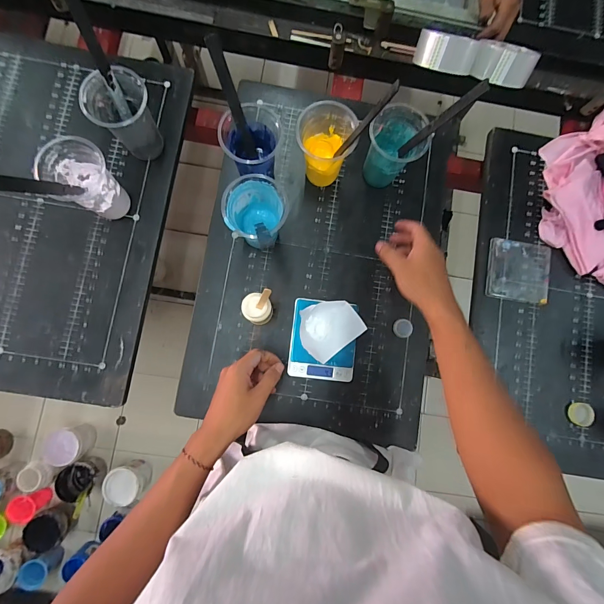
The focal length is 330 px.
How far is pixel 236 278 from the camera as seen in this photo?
0.553 m

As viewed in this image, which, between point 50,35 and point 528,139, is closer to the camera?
point 528,139

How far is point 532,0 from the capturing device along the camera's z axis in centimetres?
65.4

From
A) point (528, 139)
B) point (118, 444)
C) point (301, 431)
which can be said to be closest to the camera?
point (301, 431)

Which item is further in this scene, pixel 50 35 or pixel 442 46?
pixel 50 35

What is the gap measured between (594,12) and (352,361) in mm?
856

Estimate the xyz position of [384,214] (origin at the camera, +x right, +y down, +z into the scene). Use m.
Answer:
(0.147, -0.156, 0.582)

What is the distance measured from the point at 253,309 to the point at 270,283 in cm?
8.3

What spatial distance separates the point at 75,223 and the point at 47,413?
3.536ft

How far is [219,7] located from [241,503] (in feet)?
2.595

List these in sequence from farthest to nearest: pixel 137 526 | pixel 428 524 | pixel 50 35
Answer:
pixel 50 35, pixel 137 526, pixel 428 524

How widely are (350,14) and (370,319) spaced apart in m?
0.555

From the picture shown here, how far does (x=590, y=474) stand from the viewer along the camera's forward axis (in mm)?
526

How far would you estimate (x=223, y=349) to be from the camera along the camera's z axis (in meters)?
0.539

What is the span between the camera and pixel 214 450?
38.9 centimetres

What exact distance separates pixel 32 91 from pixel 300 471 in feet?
2.395

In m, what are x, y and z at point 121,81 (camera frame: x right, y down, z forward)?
(-0.258, -0.315, 0.468)

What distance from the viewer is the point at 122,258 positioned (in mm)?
542

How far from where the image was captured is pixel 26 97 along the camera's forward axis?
21.83 inches

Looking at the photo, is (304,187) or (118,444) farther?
(118,444)

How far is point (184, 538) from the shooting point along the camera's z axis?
298 millimetres

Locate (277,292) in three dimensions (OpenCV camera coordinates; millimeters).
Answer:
(-41, -17, 552)

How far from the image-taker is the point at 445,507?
0.326m
